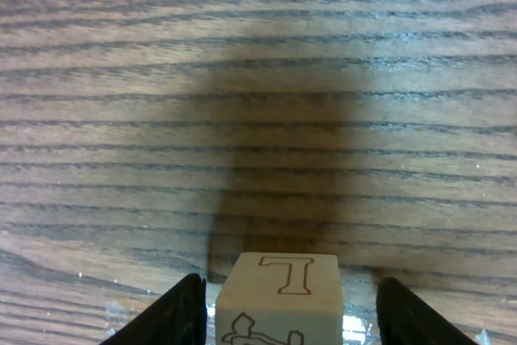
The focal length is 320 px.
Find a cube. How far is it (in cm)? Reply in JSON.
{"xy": [279, 317], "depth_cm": 7.1}
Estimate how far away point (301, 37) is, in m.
0.087
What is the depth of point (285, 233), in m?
0.099
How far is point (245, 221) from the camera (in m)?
0.099
